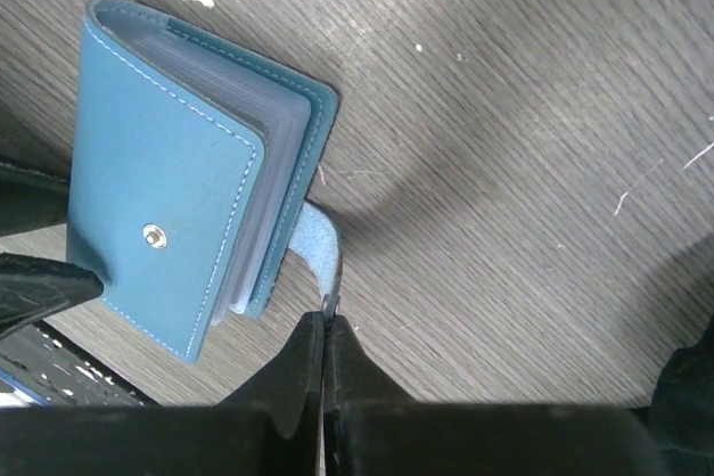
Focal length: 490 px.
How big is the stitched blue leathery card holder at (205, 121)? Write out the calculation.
Actual size ≈ 10.9 cm
Edges: (195, 359), (218, 38)
Size in the image = sqrt((218 - 195)^2 + (359 - 38)^2) = 322 px
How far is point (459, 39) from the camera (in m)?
0.134
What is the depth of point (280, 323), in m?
0.214
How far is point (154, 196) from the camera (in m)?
0.147
